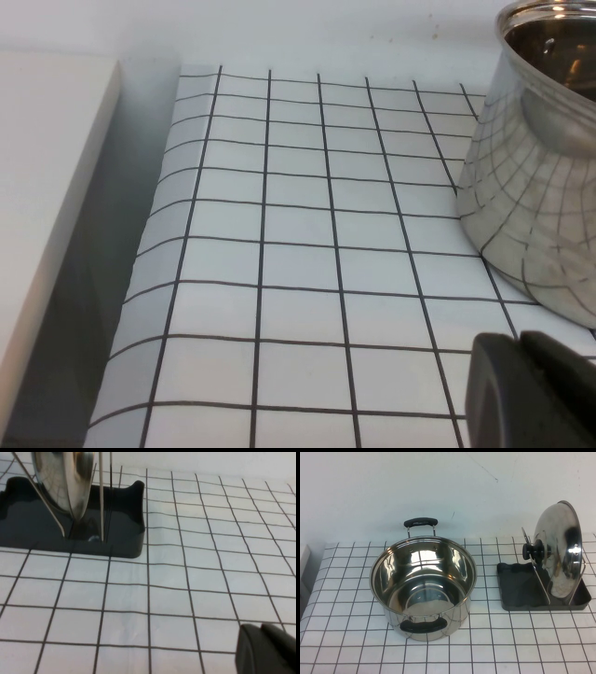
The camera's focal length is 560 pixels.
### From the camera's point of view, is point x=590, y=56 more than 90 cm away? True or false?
False.

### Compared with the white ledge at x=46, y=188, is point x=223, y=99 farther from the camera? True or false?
True.

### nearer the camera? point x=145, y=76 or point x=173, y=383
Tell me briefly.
Going with point x=173, y=383.

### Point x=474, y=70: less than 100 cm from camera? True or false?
True.

